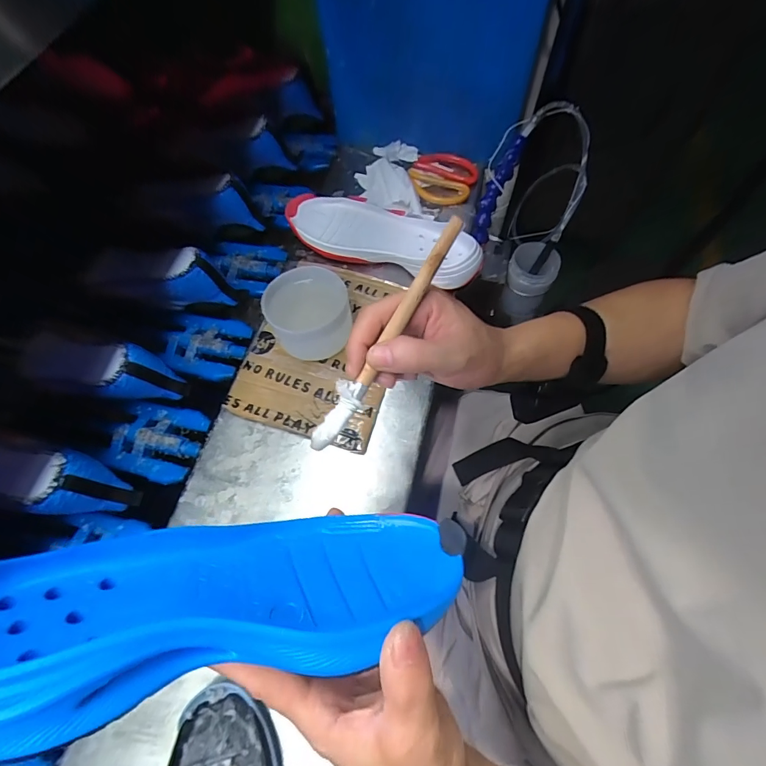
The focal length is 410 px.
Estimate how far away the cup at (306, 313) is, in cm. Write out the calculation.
Endpoints: (309, 265), (309, 361)
Actual size: about 11.2 cm
Size in pixels = 361 - 265 = 96 px
Distance = focal length * actual size / size in pixels = 410 * 11.2 / 96 = 47.8 cm
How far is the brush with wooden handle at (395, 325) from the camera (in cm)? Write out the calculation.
Endpoints: (452, 217), (317, 451)
Actual size: about 18.1 cm
Size in pixels = sqrt((452 - 317)^2 + (451 - 217)^2) = 270 px
Distance = focal length * actual size / size in pixels = 410 * 18.1 / 270 = 27.5 cm
